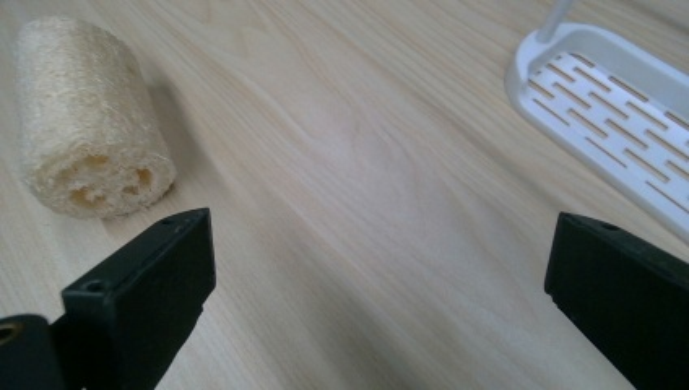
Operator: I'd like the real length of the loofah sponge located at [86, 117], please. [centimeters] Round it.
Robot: I'd put the loofah sponge located at [86, 117] at 9 cm.
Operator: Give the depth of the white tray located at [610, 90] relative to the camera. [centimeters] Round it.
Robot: Estimated at 18 cm.
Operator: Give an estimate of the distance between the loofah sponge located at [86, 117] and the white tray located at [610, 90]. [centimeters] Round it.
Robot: Just about 24 cm.
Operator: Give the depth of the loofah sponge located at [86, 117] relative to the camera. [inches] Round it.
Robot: 5 in, roughly.
